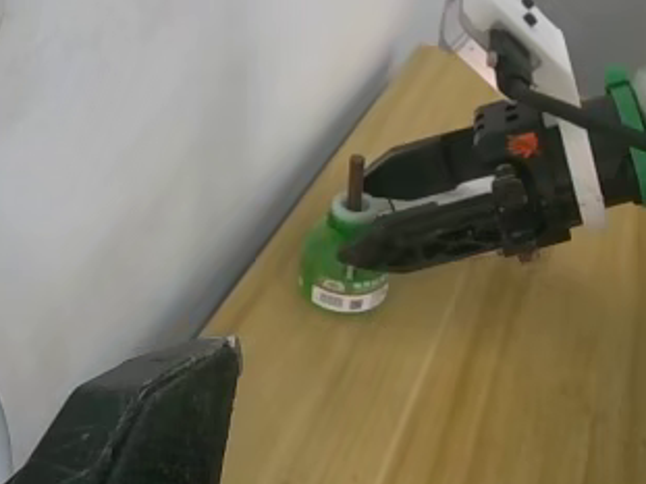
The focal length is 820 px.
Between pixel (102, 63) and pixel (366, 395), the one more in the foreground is pixel (102, 63).
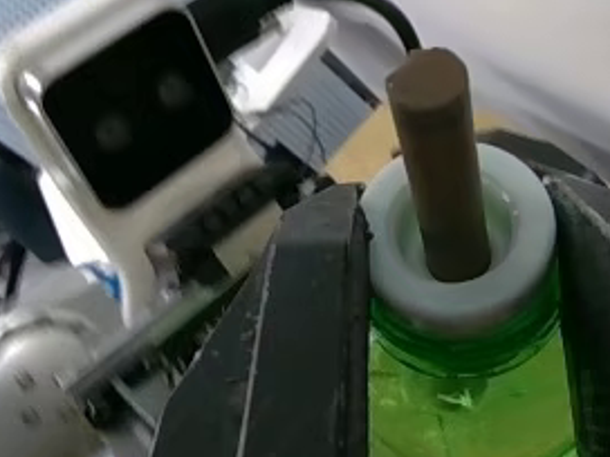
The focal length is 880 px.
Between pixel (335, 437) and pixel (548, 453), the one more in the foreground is pixel (335, 437).
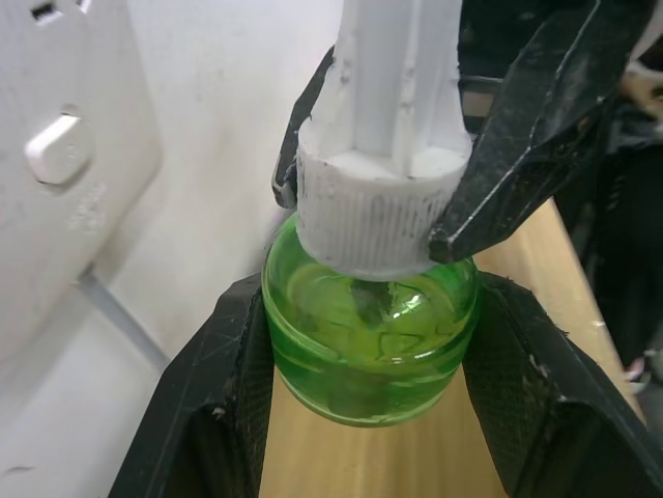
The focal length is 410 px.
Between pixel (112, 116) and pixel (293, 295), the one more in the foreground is pixel (293, 295).
